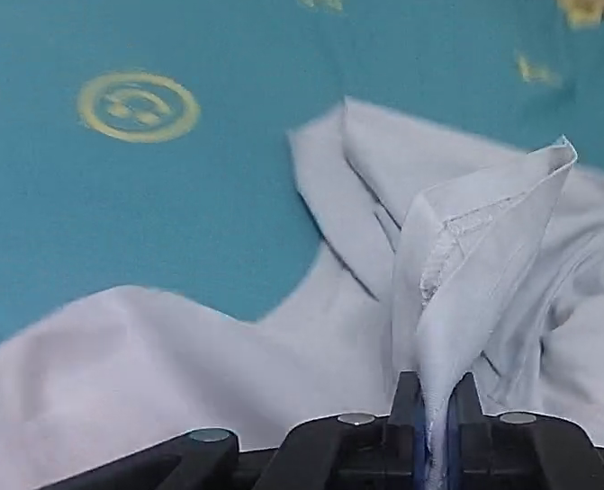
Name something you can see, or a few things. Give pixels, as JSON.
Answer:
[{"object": "white shirt", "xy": [482, 250]}]

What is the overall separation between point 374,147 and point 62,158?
0.176m

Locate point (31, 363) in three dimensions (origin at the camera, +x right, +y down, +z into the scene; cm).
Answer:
(-9.9, 4.2, 22.9)

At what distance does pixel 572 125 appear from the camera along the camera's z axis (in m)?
0.523

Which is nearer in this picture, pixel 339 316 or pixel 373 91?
pixel 339 316

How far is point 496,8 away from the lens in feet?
2.049

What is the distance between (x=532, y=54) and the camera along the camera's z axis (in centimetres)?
58.1

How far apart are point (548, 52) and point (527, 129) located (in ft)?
0.543

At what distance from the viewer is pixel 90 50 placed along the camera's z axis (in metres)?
0.428

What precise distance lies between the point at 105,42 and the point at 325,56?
15.9 cm

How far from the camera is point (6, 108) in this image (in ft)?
1.235

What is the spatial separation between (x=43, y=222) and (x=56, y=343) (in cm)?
11.1

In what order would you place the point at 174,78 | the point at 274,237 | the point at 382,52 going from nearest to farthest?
the point at 274,237
the point at 174,78
the point at 382,52

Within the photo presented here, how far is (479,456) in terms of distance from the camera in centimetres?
10.1

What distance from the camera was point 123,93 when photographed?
40.8 centimetres

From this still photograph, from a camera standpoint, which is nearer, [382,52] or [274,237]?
[274,237]

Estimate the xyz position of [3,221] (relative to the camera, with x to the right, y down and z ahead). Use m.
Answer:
(-0.155, -0.011, 0.322)

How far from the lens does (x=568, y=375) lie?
0.268 metres
